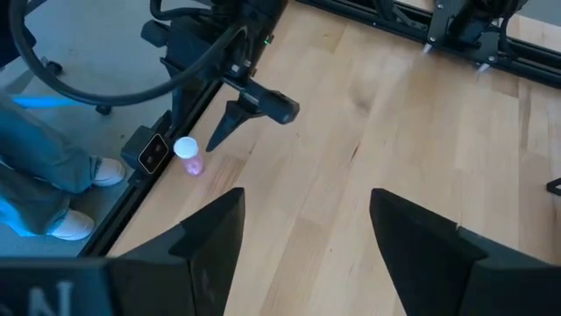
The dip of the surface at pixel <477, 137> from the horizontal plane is 0 degrees.
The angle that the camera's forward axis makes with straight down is 28 degrees.
